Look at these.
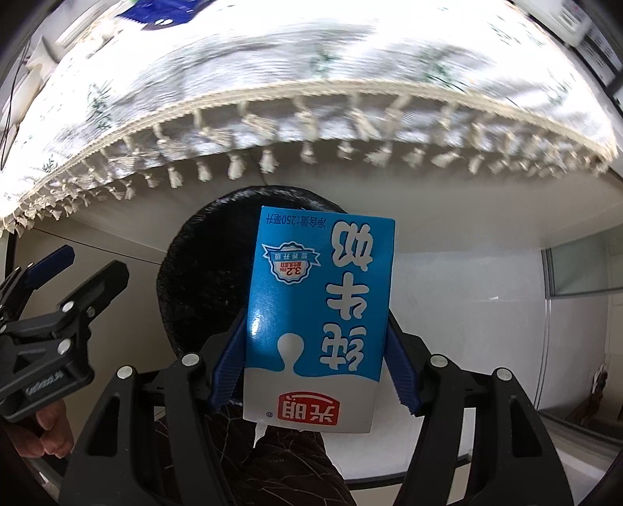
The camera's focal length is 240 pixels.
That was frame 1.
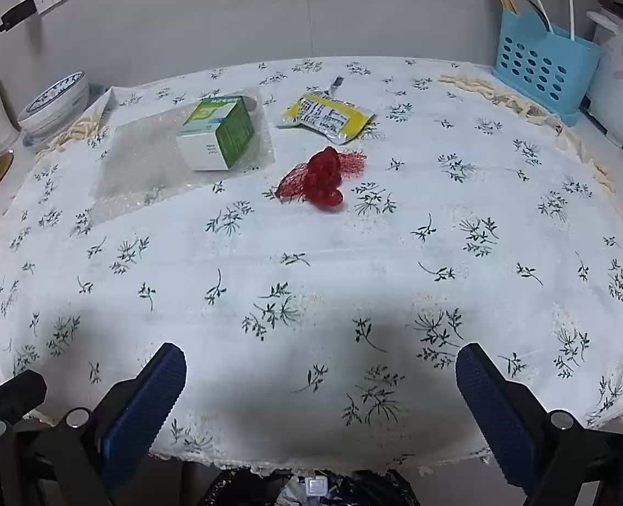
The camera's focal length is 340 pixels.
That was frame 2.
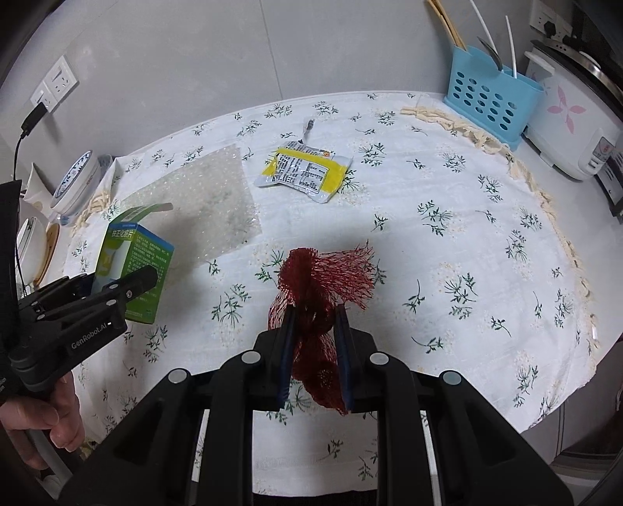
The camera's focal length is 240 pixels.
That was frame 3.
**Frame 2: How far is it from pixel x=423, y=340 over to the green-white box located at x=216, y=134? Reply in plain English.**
Around 247 millimeters, point to point.

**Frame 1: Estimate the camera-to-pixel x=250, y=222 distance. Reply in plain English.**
Roughly 338 millimeters.

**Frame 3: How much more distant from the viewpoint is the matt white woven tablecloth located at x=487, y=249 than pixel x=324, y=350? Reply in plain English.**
94 millimeters behind.

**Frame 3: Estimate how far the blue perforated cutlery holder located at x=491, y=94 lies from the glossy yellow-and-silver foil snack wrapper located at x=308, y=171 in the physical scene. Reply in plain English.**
Straight line: 315 millimeters.

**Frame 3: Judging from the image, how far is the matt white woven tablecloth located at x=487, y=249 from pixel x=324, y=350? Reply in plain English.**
I'd say 208 millimeters.

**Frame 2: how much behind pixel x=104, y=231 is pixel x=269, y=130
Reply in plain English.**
Approximately 67 millimeters.

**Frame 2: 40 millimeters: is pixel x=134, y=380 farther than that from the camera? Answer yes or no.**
Yes

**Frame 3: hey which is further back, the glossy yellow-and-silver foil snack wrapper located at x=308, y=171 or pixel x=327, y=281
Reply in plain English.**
It would be the glossy yellow-and-silver foil snack wrapper located at x=308, y=171.

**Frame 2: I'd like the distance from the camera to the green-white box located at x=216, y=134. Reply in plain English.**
Somewhere near 290 millimeters.

